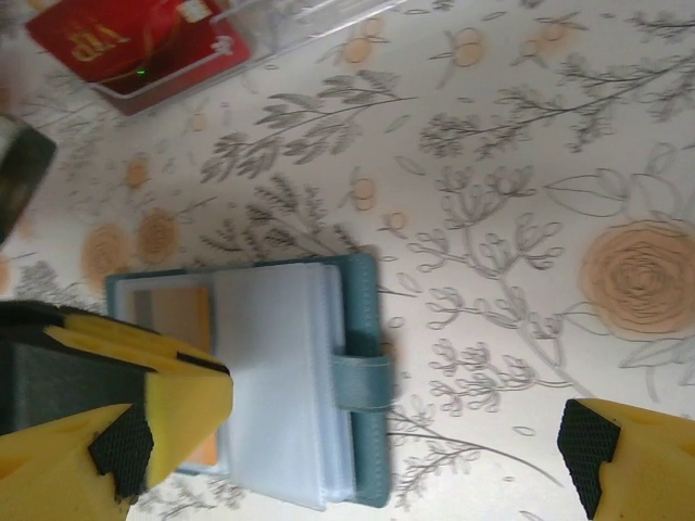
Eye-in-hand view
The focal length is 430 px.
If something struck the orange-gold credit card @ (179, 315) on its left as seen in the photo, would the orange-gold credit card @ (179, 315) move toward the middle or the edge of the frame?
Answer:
the middle
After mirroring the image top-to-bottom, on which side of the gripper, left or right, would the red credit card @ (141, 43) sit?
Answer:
left
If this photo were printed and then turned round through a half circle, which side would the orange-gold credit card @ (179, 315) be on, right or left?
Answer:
right
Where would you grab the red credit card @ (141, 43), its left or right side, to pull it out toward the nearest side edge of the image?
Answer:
left
